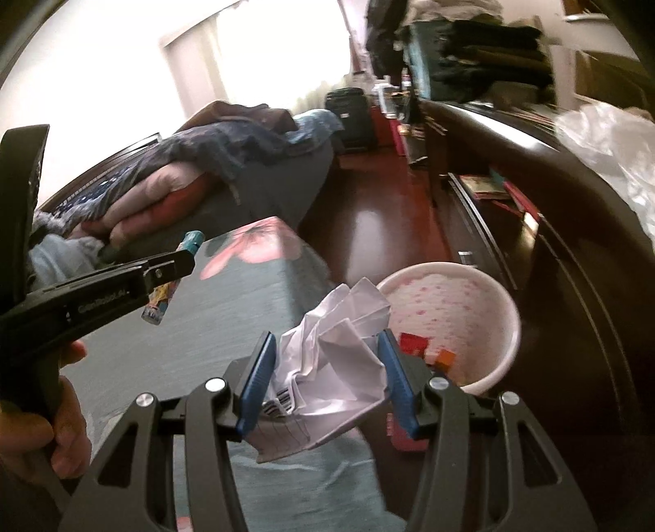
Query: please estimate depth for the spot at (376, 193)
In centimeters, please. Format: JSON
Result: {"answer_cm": 170.5}
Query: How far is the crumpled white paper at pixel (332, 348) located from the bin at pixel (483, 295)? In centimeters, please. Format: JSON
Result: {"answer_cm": 33.3}
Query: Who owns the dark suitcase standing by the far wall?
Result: I can't tell from the photo.
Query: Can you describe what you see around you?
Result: I'm in a bedroom with a shiny reddish-brown floor, and my gripper is holding a crumpled piece of white paper near a pink-speckled bin. On the left is a bed piled with bedding under a bright window, and on the right is dark wooden furniture with an open drawer and things stacked on top. A grey-blue cloth with a pink flower is spread out in front of me, and a hand is visible at the left edge.
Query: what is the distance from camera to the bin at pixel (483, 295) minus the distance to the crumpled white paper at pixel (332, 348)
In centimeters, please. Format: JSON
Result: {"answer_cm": 22.8}
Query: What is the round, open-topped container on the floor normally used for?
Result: Holding rubbish.
